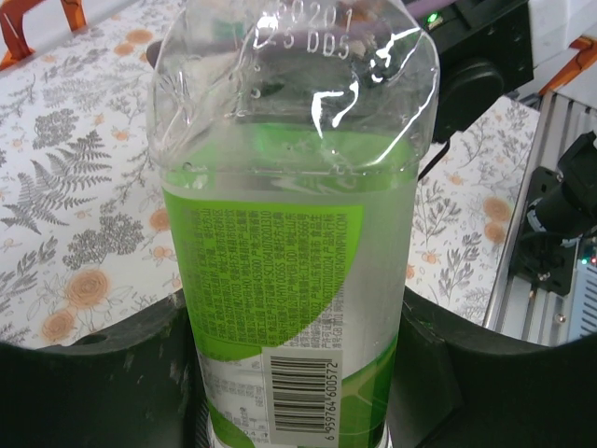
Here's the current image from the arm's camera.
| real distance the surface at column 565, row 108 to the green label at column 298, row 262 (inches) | 30.1 |
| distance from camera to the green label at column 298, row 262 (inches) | 2.7 |
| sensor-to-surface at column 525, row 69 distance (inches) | 7.7 |
